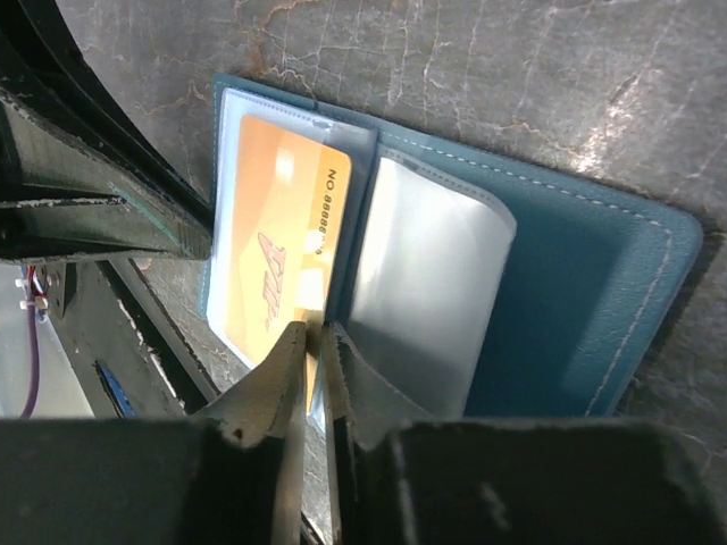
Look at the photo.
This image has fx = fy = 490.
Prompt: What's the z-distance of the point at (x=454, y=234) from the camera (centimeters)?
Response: Somewhere near 11.8 cm.

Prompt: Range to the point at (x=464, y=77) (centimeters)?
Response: 11.8 cm from the camera.

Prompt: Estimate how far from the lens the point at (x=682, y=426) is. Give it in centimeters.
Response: Depth: 9.8 cm.

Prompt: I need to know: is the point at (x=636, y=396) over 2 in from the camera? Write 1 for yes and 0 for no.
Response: 1

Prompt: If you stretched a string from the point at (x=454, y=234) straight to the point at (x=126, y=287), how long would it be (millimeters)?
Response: The distance is about 245 mm.

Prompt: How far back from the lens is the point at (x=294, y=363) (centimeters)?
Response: 10.7 cm, roughly.

